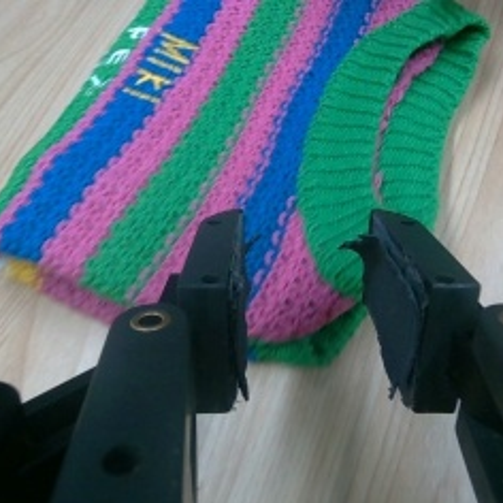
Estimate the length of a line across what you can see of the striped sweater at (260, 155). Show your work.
Physical size: about 12.7 cm
Edge pixels: (72, 100), (435, 206)
Size in pixels = sqrt((435 - 72)^2 + (206 - 100)^2) = 378 px
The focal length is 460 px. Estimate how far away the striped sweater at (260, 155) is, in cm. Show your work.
Distance from the camera = focal length * physical size / size in pixels = 460 * 12.7 / 378 = 15.5 cm
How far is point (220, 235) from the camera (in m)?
0.10
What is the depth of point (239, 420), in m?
0.12
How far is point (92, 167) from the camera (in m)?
0.15
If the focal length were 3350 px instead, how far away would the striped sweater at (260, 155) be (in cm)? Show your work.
Distance from the camera = focal length * physical size / size in pixels = 3350 * 12.7 / 378 = 112.6 cm
